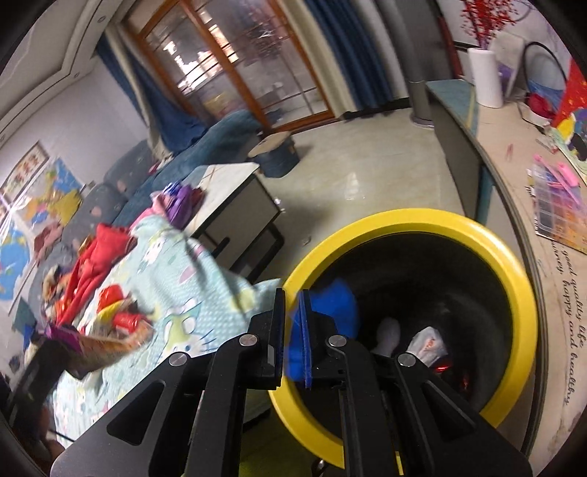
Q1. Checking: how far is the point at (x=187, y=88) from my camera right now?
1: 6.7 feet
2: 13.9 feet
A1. 1

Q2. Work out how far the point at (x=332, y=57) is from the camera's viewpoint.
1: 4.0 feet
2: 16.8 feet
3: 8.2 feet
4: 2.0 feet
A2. 1

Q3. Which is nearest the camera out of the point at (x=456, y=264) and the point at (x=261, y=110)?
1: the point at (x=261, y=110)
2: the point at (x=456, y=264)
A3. 2

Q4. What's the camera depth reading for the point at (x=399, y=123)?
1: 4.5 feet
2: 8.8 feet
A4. 1

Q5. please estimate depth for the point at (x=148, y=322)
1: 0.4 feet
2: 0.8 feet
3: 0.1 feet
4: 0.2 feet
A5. 2

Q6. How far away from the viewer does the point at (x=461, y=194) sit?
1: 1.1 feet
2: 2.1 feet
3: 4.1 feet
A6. 2

